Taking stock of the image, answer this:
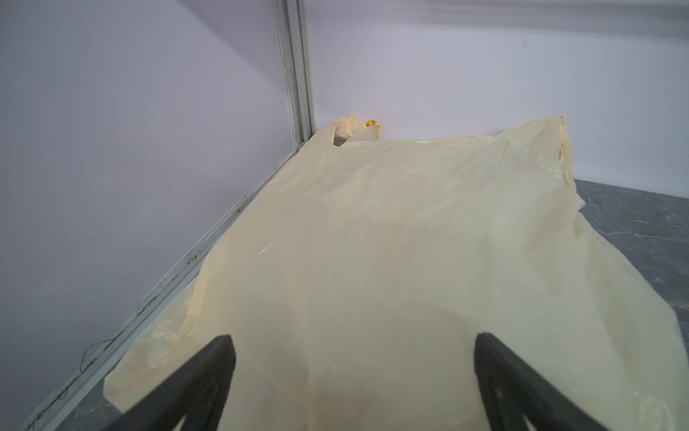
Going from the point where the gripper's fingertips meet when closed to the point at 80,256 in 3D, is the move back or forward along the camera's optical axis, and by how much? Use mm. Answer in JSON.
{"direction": "forward", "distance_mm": 111}

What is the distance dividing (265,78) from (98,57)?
8.17 inches

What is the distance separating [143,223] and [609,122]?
58.8 cm

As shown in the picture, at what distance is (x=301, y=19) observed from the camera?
38.2 centimetres

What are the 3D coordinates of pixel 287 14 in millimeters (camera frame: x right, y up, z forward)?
(-93, 283, 369)

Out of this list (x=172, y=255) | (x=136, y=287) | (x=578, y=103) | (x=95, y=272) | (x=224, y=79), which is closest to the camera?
(x=95, y=272)

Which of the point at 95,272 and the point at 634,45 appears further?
the point at 634,45

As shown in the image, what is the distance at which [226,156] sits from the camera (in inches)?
13.10

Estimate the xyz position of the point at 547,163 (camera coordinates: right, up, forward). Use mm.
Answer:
(292, 68, 356)

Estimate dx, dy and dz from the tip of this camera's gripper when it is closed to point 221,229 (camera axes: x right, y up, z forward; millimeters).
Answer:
(-177, 29, 245)

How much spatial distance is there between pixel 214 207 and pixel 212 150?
71mm

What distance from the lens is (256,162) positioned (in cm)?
39.2

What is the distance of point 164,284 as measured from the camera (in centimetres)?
27.4

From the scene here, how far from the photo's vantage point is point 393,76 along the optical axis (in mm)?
391

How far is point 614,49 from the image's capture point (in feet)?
0.967

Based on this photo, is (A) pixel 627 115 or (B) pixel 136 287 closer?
(B) pixel 136 287

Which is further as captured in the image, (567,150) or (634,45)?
(567,150)

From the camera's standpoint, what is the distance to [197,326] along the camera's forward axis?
0.204m

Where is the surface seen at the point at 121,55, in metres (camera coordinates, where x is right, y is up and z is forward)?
(-0.196, 0.127, 0.209)

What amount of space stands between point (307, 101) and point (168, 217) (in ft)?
0.986

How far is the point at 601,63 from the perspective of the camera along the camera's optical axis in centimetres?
30.4

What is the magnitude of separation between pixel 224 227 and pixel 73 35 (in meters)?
0.219

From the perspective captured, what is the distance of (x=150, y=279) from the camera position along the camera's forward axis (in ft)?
0.859

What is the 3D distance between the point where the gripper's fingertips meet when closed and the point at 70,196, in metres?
0.253

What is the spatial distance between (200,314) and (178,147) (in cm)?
17.3

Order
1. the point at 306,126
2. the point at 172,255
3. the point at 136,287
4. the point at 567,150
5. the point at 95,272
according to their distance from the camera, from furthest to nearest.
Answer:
the point at 306,126, the point at 567,150, the point at 172,255, the point at 136,287, the point at 95,272

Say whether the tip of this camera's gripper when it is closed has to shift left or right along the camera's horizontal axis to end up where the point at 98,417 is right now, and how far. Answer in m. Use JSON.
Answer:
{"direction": "left", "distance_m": 0.169}
